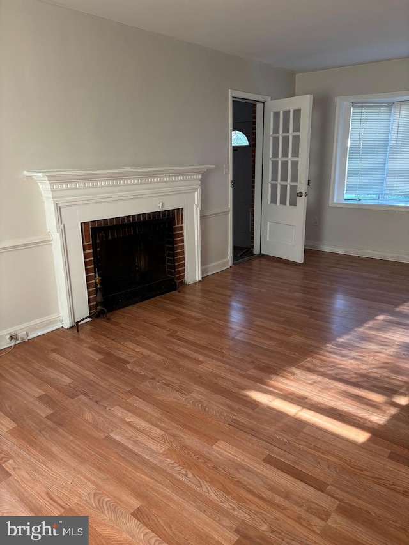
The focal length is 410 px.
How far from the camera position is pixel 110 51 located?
3.54 m

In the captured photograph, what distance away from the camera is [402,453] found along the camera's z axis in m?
2.02

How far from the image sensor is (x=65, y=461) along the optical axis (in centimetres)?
200

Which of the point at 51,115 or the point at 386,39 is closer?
the point at 51,115

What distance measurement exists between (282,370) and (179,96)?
9.75 ft

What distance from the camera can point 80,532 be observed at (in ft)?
5.35

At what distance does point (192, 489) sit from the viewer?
183 centimetres

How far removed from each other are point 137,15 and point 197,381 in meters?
2.96

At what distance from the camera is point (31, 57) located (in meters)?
3.03

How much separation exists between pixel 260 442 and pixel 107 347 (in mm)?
1519

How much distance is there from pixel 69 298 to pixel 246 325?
152cm

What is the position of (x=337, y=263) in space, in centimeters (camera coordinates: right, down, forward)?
(178, -12, 551)

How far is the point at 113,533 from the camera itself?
162 centimetres

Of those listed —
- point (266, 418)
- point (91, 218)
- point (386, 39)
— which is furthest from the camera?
point (386, 39)

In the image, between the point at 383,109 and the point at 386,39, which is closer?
the point at 386,39

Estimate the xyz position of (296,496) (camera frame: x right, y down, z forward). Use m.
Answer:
(0.40, 0.97, 1.77)

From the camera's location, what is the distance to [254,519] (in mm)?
1671

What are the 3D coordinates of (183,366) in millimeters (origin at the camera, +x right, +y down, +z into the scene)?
(-150, 656, 2871)

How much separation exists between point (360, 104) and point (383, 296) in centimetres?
304

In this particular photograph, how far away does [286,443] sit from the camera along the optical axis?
2.11 m

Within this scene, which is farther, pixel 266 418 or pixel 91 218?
pixel 91 218

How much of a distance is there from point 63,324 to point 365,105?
495 cm

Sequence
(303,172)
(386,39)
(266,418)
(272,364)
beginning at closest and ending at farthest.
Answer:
(266,418) → (272,364) → (386,39) → (303,172)
